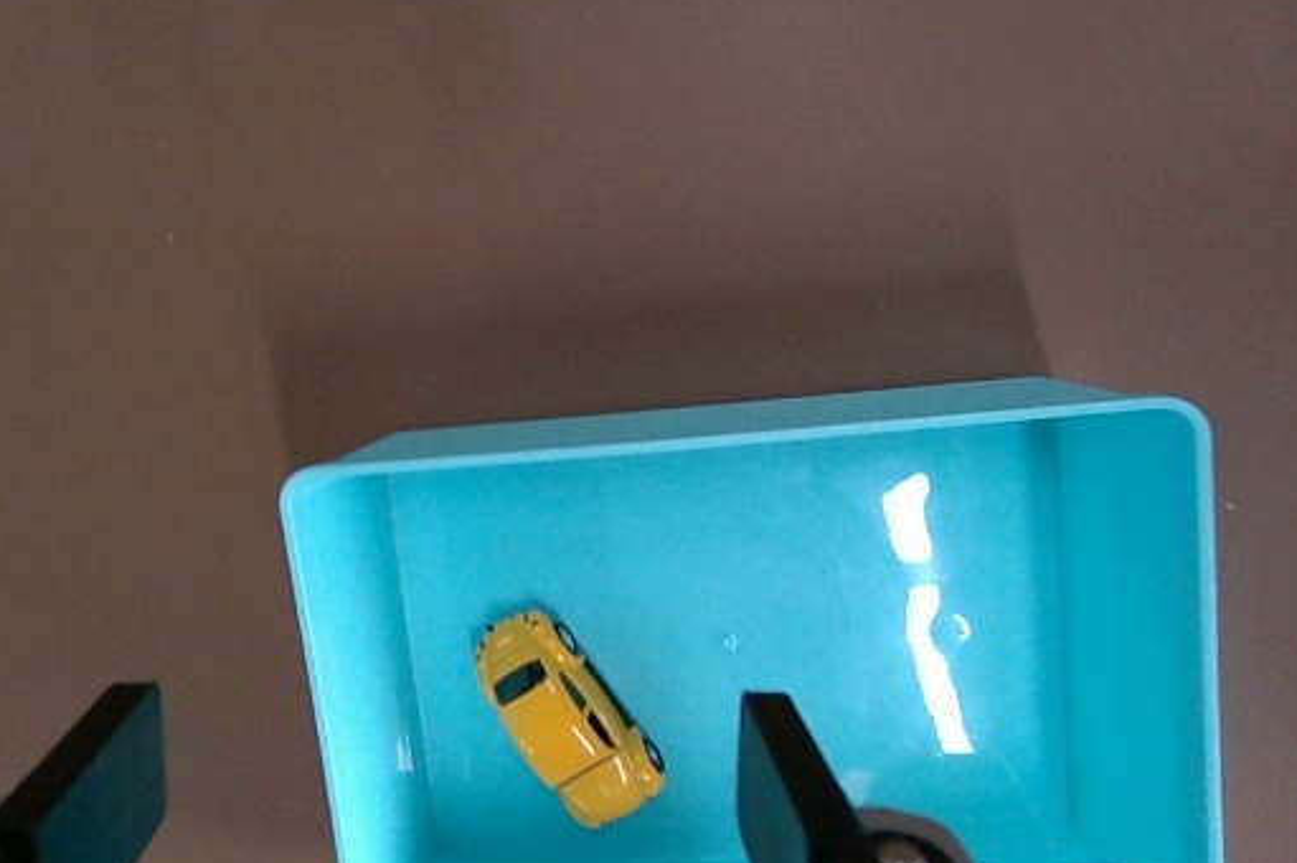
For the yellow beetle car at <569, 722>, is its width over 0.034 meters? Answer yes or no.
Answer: yes
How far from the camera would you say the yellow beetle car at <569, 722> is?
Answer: 43.5 centimeters
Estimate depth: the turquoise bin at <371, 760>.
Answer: 41.7 centimeters
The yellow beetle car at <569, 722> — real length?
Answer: 10.4 centimeters
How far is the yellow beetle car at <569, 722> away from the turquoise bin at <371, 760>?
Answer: 8.7 centimeters
